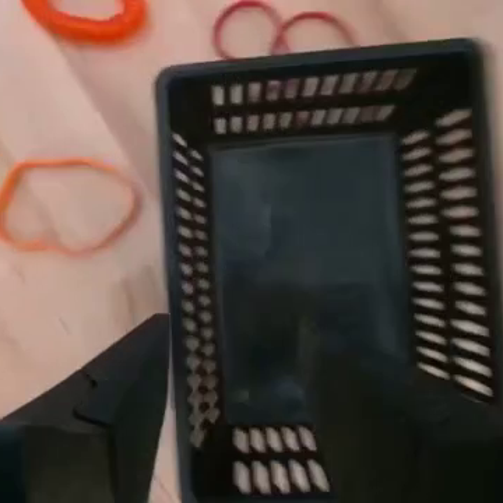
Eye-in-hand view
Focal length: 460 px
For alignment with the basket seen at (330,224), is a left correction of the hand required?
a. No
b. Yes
a
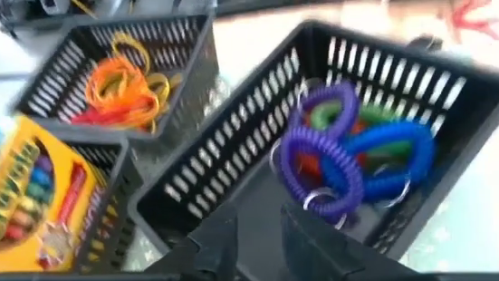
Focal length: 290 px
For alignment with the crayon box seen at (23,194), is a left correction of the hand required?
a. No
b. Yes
b
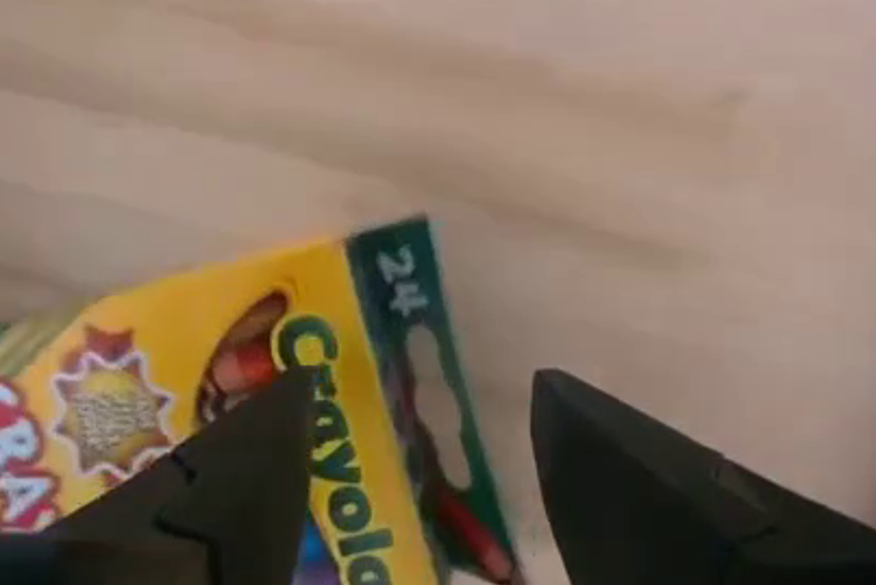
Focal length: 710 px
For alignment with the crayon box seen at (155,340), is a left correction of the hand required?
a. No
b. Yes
b
